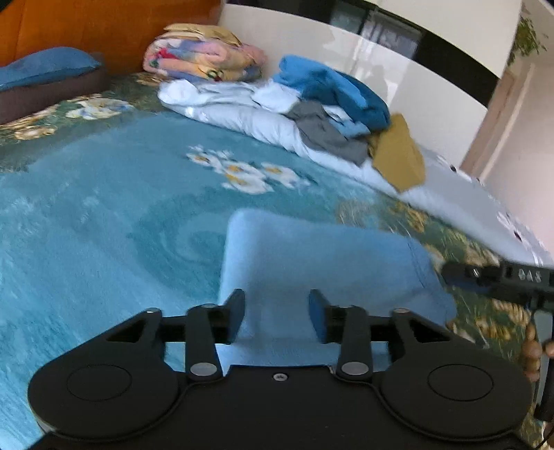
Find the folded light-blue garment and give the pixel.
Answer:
(322, 267)

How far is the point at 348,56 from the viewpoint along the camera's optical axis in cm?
142.1

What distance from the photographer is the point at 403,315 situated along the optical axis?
87 mm

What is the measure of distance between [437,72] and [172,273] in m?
1.937

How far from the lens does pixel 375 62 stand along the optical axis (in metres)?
1.393

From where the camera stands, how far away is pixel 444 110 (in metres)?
1.406

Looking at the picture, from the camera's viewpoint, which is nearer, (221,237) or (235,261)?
(235,261)

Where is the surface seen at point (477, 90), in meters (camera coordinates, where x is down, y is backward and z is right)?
(-0.998, -1.230, 1.395)

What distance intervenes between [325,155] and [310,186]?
12.0 cm

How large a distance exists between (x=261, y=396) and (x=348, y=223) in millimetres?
358

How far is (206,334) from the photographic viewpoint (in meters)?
0.076

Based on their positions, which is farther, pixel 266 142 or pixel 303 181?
pixel 266 142

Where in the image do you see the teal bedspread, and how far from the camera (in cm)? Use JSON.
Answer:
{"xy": [104, 222], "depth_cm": 23.7}

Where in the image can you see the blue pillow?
(45, 68)

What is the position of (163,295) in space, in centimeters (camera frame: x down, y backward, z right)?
(5.5, -19.8, -9.9)

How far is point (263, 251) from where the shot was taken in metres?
0.217

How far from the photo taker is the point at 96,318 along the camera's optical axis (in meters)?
0.155

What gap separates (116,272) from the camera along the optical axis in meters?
0.196

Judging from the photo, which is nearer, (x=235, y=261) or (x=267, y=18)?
(x=235, y=261)

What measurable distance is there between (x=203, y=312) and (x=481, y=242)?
0.693m
